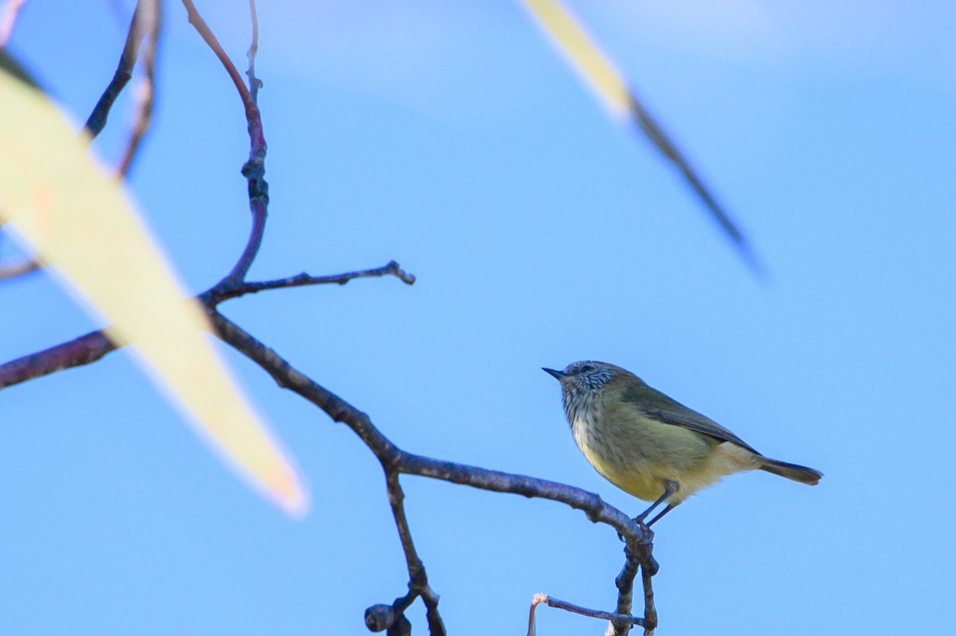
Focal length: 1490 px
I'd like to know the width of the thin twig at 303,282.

4 millimetres.

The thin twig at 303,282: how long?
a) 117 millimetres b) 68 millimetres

b) 68 millimetres

